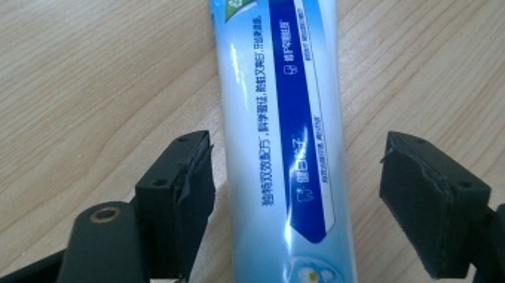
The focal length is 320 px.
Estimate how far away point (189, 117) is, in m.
0.137
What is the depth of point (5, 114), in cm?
13.4
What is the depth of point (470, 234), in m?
0.075
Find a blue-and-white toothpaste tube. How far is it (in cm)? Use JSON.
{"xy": [274, 20], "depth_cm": 12.1}
